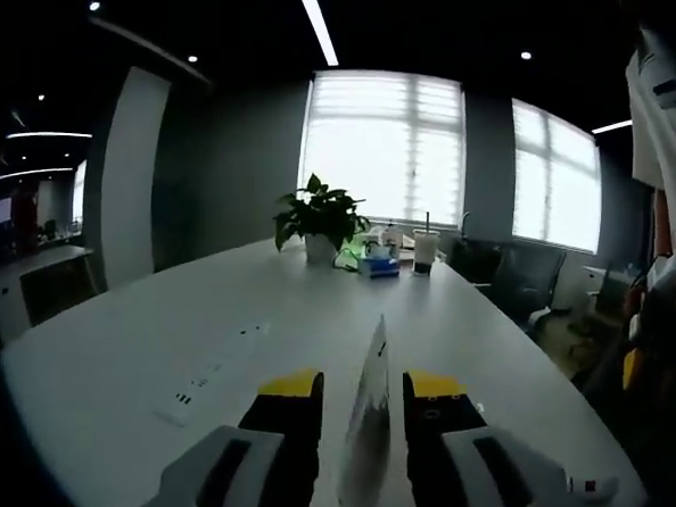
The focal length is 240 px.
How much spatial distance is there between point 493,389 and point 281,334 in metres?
0.372

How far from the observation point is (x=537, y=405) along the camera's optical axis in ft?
0.639

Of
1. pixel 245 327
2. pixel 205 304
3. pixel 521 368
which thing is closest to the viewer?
pixel 521 368

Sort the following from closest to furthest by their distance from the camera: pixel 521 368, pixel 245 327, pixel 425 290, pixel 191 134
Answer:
pixel 521 368, pixel 245 327, pixel 425 290, pixel 191 134

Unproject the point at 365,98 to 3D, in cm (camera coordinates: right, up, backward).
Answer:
(26.6, 170.5, -222.6)

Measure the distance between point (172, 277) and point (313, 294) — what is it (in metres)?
0.511

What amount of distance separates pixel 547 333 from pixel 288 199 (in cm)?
263.6

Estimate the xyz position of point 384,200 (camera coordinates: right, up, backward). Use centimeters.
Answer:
(46.4, 54.2, -238.3)

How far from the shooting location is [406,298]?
64.2 cm

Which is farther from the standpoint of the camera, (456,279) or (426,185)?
(426,185)

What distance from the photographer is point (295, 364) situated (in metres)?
0.335

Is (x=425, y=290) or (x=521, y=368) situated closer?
(x=521, y=368)

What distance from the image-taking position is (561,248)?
203.2 centimetres

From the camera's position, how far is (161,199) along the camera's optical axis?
2568 mm

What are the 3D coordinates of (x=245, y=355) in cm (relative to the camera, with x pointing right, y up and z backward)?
(-15.2, -16.1, -34.2)

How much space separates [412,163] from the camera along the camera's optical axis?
7.459 feet

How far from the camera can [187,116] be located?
2.387m

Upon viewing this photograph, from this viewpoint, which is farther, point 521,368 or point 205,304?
point 205,304

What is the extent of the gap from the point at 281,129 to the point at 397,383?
2.613 m

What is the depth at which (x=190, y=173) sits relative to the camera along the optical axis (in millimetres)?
2475

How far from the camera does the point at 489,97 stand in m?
1.916

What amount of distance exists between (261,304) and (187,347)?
23.6cm

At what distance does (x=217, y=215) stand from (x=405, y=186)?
209.2 centimetres
